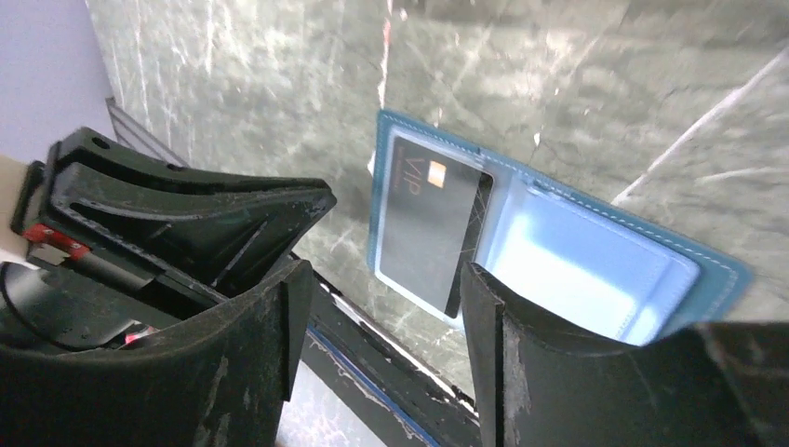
what sideways move puts the gripper in line with the wallet at (617, 274)? Roughly is fine. Write numbers in words.
Answer:
right by eight centimetres
The dark credit card at (439, 190): still ahead of the fingertips after they advance 2 centimetres in the direction they face? Return a boolean.
Answer:
true
What's the sideways correction so the jaws line up with the dark credit card at (439, 190)? Roughly is fine. Write numbers in words.
Answer:
right by two centimetres
